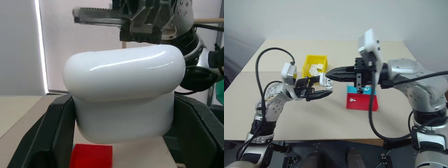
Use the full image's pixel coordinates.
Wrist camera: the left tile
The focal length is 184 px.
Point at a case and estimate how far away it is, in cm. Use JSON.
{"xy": [124, 96], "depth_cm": 7.8}
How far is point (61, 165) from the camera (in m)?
0.067
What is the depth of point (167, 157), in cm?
33.8
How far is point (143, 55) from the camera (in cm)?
7.7
